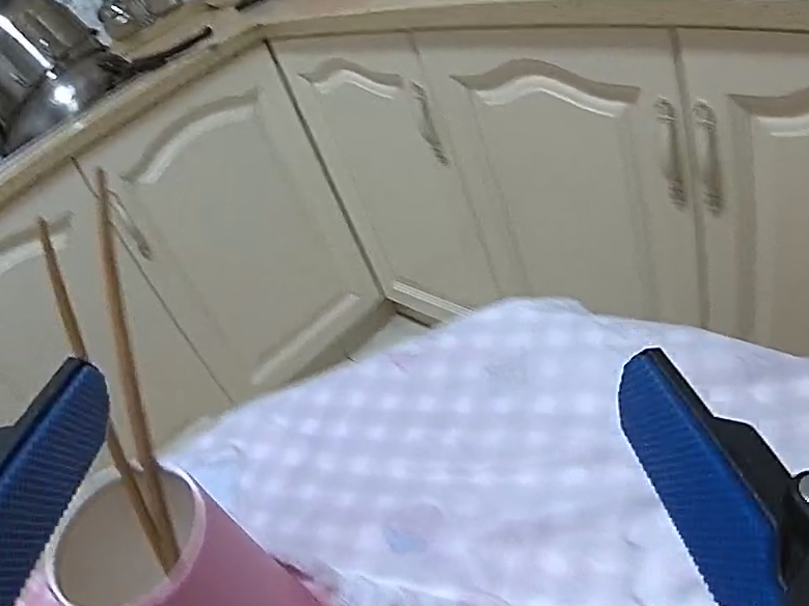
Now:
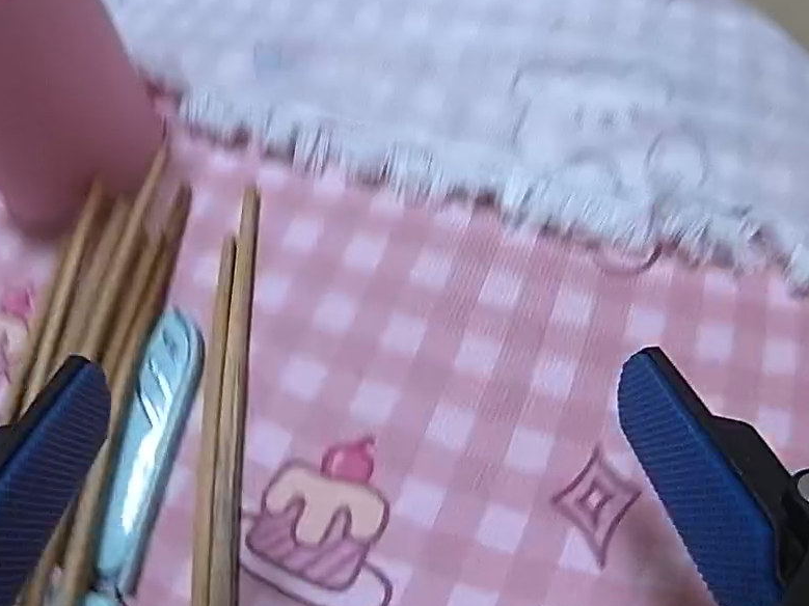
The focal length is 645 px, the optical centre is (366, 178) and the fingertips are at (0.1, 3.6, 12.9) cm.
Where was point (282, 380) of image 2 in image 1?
out of view
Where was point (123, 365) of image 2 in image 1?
out of view
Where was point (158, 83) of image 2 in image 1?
[301, 568]
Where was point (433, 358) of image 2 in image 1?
out of view
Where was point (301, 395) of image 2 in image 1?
out of view
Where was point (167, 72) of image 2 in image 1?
[309, 559]
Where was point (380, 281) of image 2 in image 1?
out of view
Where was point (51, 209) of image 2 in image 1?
out of view
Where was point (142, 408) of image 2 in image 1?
out of view
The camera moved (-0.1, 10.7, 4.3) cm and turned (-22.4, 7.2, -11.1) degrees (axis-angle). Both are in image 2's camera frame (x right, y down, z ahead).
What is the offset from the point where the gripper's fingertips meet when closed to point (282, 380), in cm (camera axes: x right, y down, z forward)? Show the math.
Same point in image 1: out of view, so can't triangulate
Depth by eye ≈ 19.1 cm
Right of the camera ≈ -2.6 cm
Down from the camera ≈ 6.2 cm
From the fingertips = (right, down, depth) − fingertips = (-2.6, 6.2, 19.1) − (0.1, 3.6, 12.9) = (-2.7, 2.6, 6.2) cm
If I closed now, would that point be between the fingertips? no
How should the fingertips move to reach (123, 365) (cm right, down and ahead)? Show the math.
Same point in image 1: out of view, so can't triangulate
Depth by eye ≈ 19.0 cm
Right of the camera ≈ -7.8 cm
Down from the camera ≈ 6.0 cm
From the fingertips = (right, down, depth) − fingertips = (-7.8, 6.0, 19.0) − (0.1, 3.6, 12.9) = (-7.9, 2.4, 6.1) cm
If I closed now, would that point be between the fingertips? no
